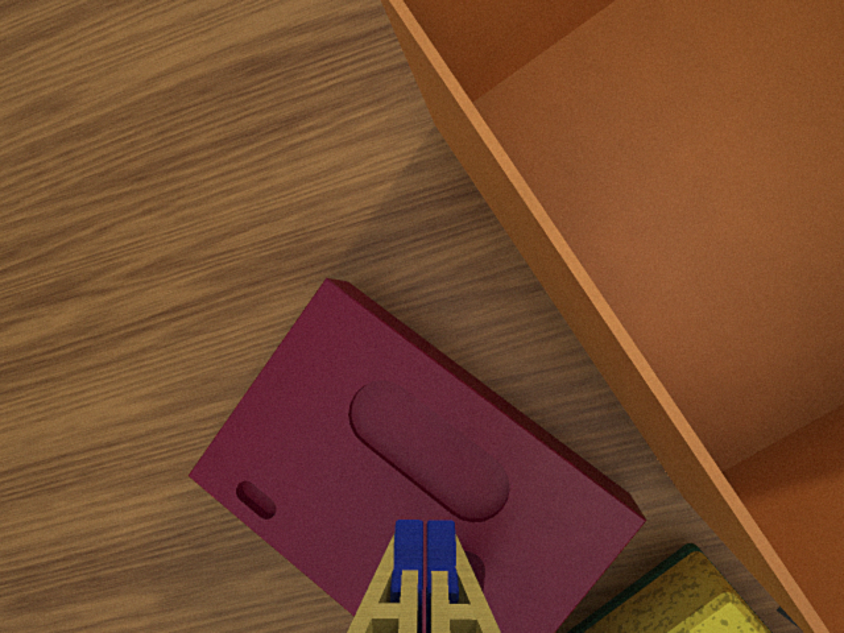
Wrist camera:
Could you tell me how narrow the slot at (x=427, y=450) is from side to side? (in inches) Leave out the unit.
0.9

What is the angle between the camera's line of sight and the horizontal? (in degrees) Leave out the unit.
81

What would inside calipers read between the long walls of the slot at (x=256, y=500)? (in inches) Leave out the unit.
0.3

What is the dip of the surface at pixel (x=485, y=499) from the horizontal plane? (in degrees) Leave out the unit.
0

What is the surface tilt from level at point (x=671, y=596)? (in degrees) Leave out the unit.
90

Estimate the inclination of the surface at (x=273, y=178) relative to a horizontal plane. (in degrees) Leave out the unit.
0

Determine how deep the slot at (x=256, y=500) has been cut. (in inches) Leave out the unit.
0.2

